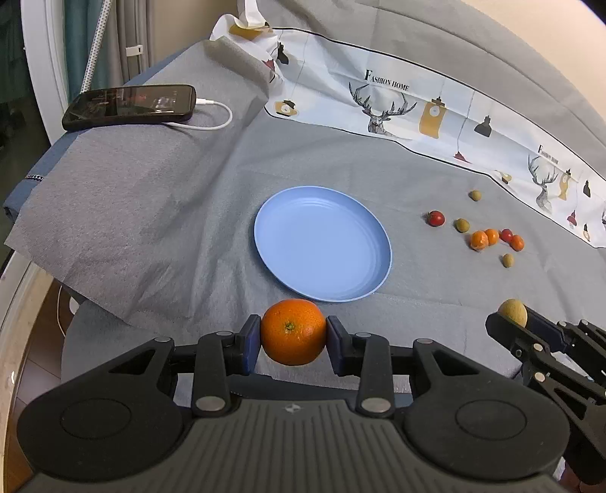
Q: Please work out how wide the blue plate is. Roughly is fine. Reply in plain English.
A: The physical width of the blue plate comes out to 20 cm.
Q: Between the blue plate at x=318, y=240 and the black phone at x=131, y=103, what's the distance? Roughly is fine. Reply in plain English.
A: Taking depth into account, the blue plate at x=318, y=240 and the black phone at x=131, y=103 are 31 cm apart.
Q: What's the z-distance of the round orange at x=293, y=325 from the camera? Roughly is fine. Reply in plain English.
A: Seen from the camera, the round orange at x=293, y=325 lies at a depth of 13 cm.
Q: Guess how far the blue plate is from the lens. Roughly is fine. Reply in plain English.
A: The blue plate sits 40 cm from the camera.
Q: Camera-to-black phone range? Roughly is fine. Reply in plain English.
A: From the lens, the black phone is about 25 cm away.
